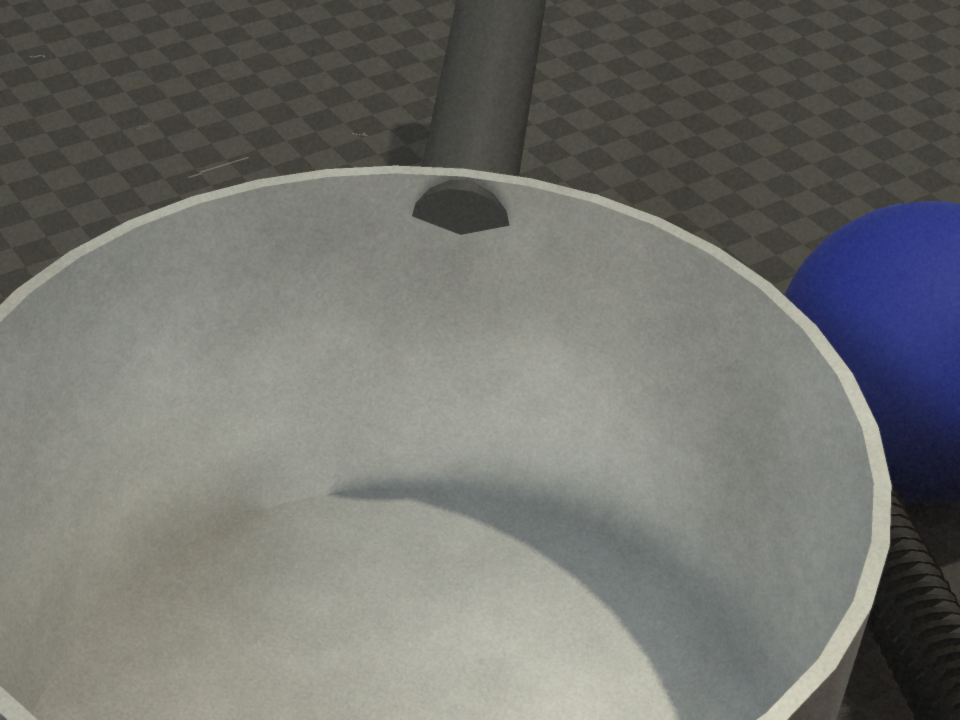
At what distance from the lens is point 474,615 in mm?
383

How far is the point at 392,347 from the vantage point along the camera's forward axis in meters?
0.39

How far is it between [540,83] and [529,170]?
0.05 m

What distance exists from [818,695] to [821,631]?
2.57 inches

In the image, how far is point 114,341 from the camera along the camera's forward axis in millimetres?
349

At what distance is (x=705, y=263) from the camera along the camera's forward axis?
1.119 feet

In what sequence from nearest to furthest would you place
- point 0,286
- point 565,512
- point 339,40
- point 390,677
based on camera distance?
point 390,677 → point 565,512 → point 0,286 → point 339,40

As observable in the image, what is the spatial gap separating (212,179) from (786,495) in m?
0.25

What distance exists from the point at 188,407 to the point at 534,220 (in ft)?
0.29

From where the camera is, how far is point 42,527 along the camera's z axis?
0.35 metres

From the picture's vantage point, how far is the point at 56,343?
334 millimetres

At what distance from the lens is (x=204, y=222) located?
0.35m

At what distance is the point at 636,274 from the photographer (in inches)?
14.00

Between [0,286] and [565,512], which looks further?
[0,286]

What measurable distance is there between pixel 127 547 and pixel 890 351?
178 mm

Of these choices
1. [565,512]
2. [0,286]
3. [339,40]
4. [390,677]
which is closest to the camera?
[390,677]

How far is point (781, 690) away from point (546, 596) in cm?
6.2

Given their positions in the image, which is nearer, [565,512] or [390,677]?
[390,677]

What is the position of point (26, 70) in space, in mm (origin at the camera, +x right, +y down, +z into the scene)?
(-154, -98, 568)

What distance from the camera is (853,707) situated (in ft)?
1.22

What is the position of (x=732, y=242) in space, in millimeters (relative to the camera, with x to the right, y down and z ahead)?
(76, -35, 505)

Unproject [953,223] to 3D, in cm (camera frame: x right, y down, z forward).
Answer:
(10.9, -3.2, 38.7)
